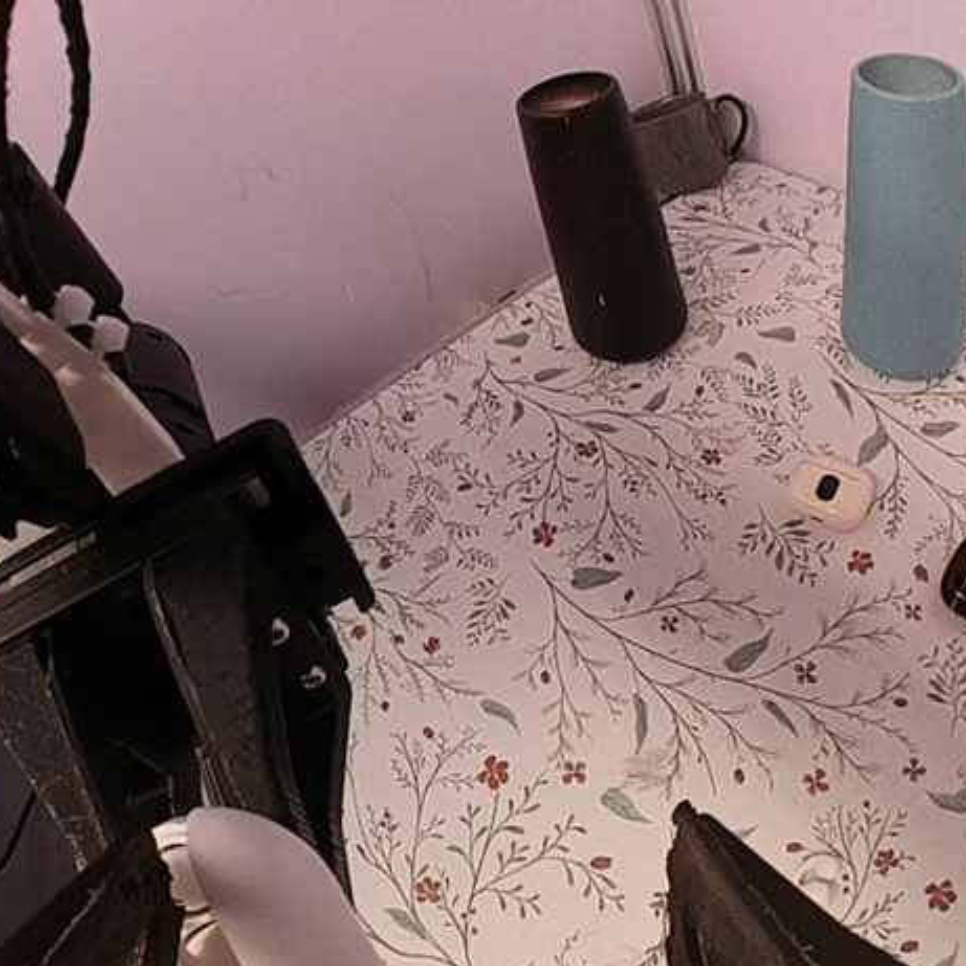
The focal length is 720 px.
Q1. If a vertical crop line were drawn between the dark cylinder at (604, 225) and the teal vase, which side, right or left, should you keep to retain the dark cylinder at (604, 225)?
A1. Left

Q2. If this photo were cut into a left photo and a right photo, which one, left or right, would the teal vase mostly fit into?
A2. Right

Q3. Would it be wrong to say the gripper is to the right of the dark cylinder at (604, 225) in the wrist camera image?
A3. Yes

